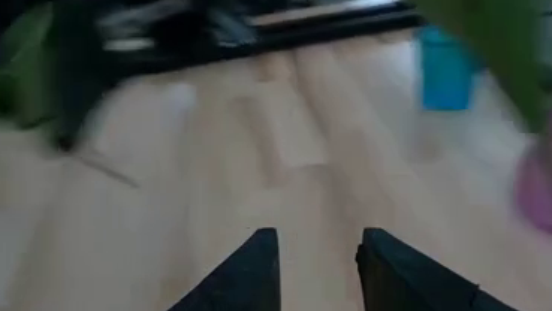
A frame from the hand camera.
Q1. Given the gripper's current pointing direction, how far ahead of the fingertips is the green leaf at 29,111? In centimetres, please.
A1. 11.0

Q2. need to line the fingers up with the green leaf at 29,111, which way, left or right?
A2. left

